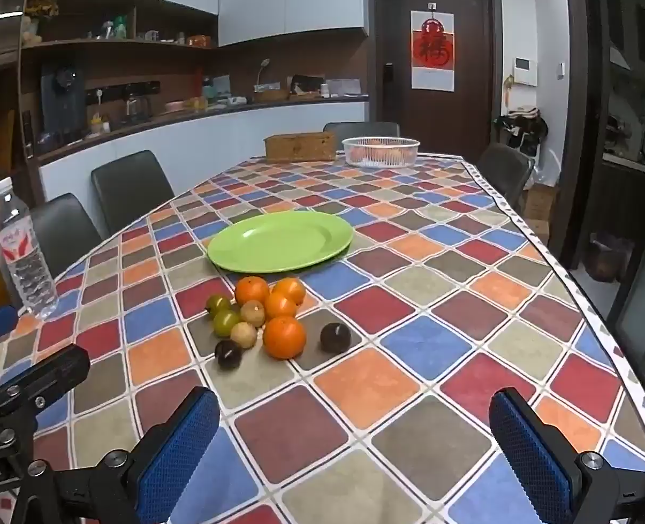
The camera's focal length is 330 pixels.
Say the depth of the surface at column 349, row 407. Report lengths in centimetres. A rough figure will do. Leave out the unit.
24
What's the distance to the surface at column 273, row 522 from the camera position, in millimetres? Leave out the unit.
157
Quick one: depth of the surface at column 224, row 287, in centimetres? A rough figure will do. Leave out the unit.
42
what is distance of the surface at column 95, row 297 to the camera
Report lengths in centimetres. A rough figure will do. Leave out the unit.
42
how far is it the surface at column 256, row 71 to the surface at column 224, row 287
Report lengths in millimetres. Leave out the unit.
2395
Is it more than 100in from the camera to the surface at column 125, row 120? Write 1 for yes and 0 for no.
0
